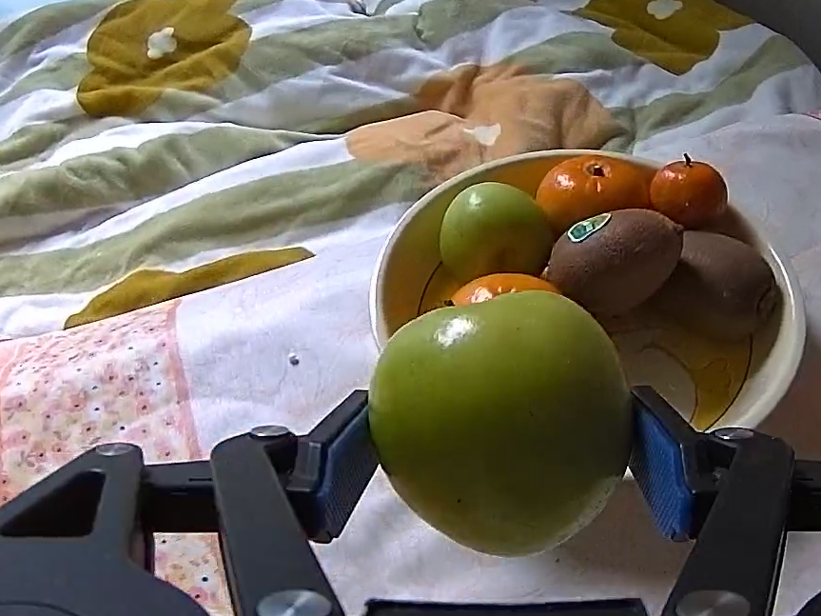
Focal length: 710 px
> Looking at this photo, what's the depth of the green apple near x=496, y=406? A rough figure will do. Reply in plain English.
Its depth is about 12 centimetres.
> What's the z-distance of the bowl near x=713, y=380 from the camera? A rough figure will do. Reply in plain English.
It's about 31 centimetres away.
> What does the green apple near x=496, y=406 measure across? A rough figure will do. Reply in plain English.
Around 5 centimetres, I'd say.
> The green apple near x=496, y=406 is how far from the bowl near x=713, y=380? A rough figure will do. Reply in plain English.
It's about 22 centimetres.
